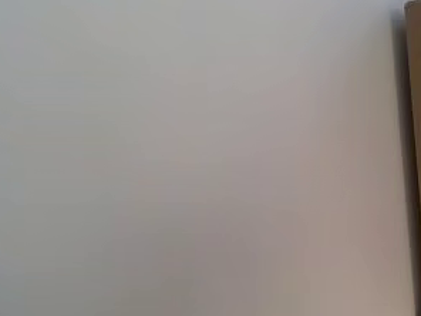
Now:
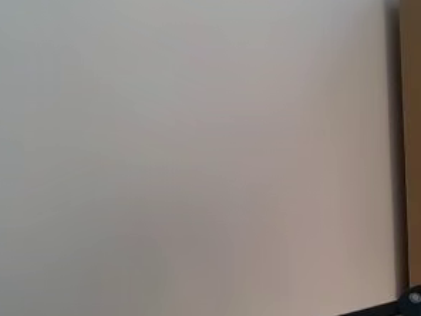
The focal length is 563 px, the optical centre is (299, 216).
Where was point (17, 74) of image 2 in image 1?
[43, 123]
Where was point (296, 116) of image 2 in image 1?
[308, 140]
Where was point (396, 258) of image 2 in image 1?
[413, 273]
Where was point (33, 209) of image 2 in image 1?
[60, 248]
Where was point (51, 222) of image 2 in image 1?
[78, 259]
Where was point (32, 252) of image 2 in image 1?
[60, 288]
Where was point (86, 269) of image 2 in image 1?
[111, 301]
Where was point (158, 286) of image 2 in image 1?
[180, 314]
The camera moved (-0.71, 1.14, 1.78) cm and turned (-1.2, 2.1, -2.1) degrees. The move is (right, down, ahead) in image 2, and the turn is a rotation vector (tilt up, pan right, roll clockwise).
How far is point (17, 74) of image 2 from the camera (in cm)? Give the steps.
In image 1: (43, 123)
Lens distortion: small
Corrected for the turn = (43, 123) rotated by (1.2, -2.1, 2.1) degrees = (21, 99)
Shift in y = 99 - 74 = 25 px
Pixels from centre = 99 - 216 = -117 px
Depth = (focal length * move down - pixels from centre * move ahead) / shift = (563 * 1.14 - (-117) * 1.78) / 25 = (641.82 - (-208.26)) / 25 = 850.08 / 25 = 34.0 cm
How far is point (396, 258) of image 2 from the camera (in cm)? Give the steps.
In image 1: (413, 273)
Lens distortion: small
Corrected for the turn = (413, 273) rotated by (1.2, -2.1, 2.1) degrees = (390, 264)
Shift in x = 390 - 396 = -6 px, too small to triangulate
Depth by eye ~ 92.8 cm
